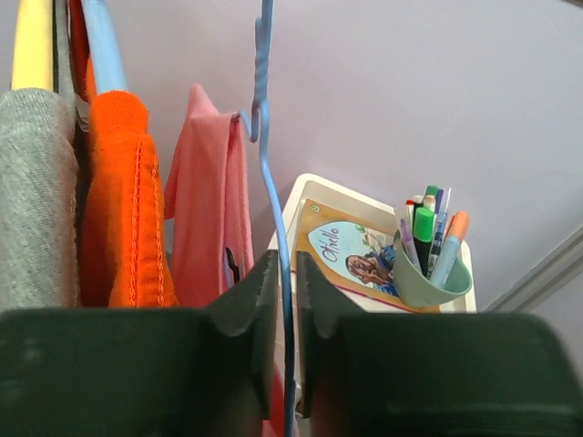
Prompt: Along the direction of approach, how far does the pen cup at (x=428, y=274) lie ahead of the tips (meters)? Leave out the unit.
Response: 0.135

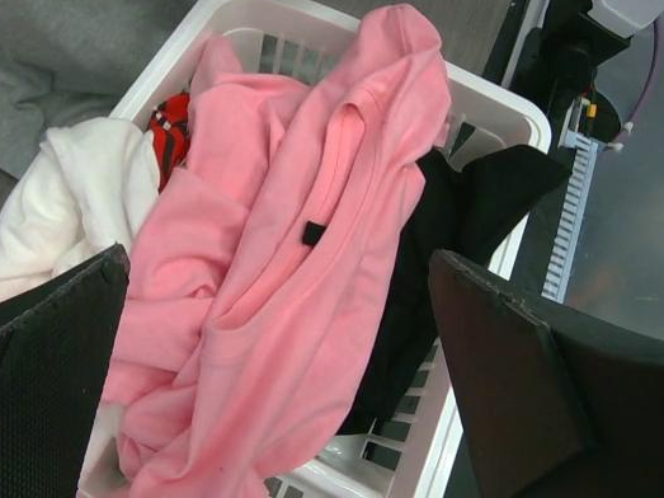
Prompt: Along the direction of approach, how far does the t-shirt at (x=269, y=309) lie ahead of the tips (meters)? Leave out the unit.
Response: 0.059

